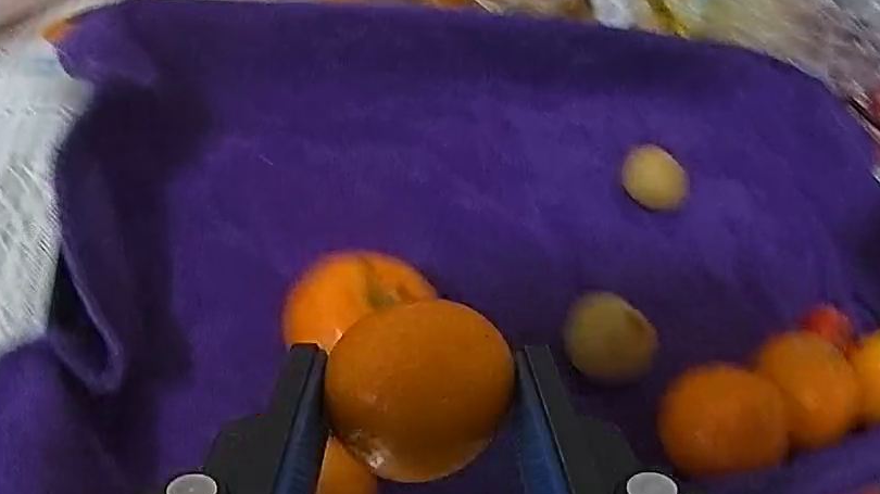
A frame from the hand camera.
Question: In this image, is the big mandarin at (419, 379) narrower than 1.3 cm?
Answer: nope

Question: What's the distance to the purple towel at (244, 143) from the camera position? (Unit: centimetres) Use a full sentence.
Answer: In camera coordinates, the purple towel at (244, 143) has a depth of 24.4 cm.

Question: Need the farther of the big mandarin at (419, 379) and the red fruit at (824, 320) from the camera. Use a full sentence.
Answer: Seen from the camera, of the big mandarin at (419, 379) and the red fruit at (824, 320) the further one is the red fruit.

